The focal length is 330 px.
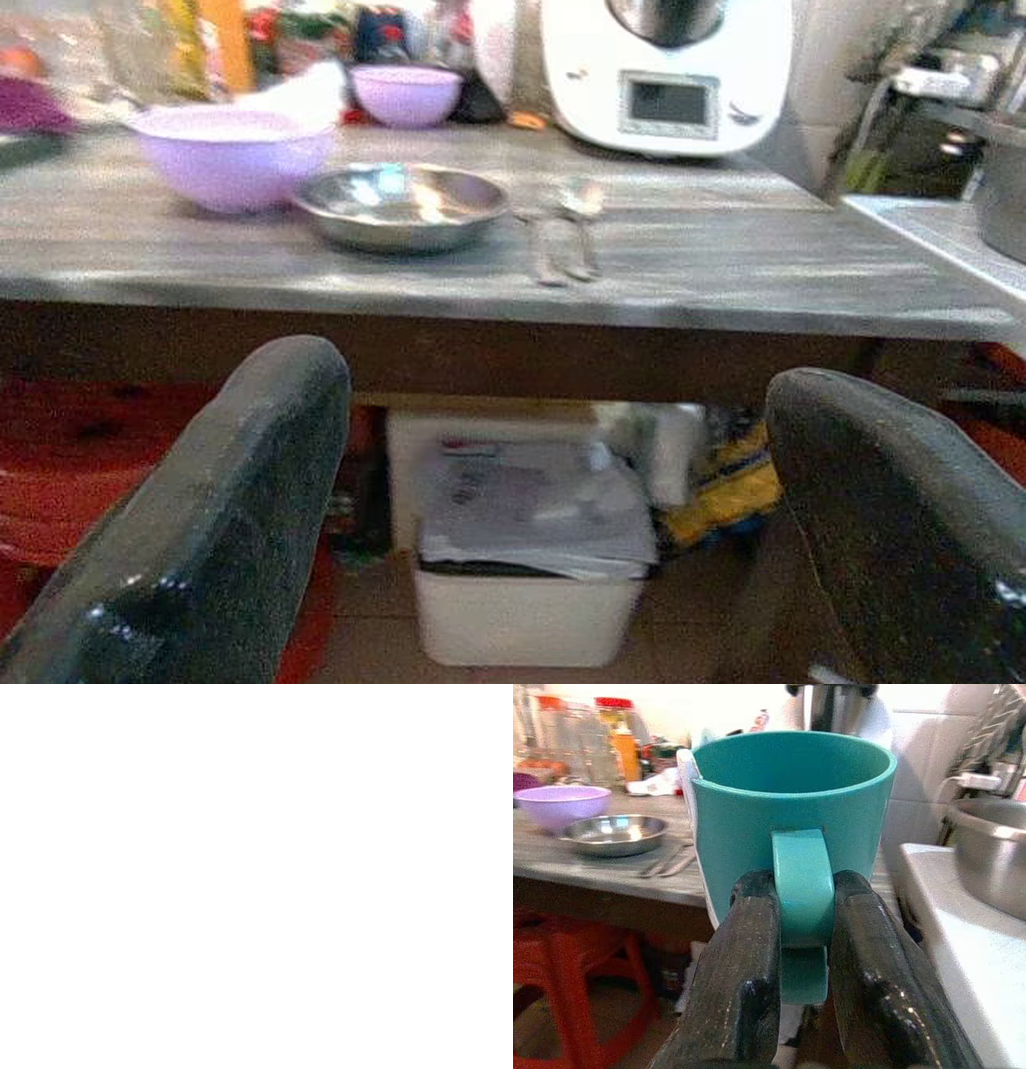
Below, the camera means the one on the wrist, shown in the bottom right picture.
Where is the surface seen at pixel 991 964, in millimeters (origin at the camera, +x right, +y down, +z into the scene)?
(195, 82, 286)

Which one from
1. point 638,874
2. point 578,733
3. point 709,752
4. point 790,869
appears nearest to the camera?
point 790,869

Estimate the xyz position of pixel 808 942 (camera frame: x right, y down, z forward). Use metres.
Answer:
(0.010, 0.018, 0.083)

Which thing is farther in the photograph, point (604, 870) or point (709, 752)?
point (604, 870)

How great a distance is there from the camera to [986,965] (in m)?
0.284

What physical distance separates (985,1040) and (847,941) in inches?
8.54

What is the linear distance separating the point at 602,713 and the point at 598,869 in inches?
30.40

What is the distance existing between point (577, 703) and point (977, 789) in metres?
1.175

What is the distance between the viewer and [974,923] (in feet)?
1.155

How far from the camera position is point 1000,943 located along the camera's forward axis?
31.8 centimetres

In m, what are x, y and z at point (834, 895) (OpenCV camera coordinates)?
(0.016, 0.006, 0.081)

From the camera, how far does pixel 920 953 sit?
0.209 ft

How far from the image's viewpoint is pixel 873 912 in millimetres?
70

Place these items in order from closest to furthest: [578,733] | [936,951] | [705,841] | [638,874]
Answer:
[705,841], [936,951], [638,874], [578,733]

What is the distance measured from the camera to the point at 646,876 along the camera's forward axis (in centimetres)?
41.4

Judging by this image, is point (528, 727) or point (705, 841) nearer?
point (705, 841)

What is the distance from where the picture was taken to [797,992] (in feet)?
0.318

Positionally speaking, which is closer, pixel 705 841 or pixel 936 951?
pixel 705 841

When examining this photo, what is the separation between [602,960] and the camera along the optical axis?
82.2cm

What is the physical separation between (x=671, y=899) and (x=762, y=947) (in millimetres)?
350

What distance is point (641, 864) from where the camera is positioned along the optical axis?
448 mm

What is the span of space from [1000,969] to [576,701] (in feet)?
4.301

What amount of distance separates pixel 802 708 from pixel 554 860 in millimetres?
604
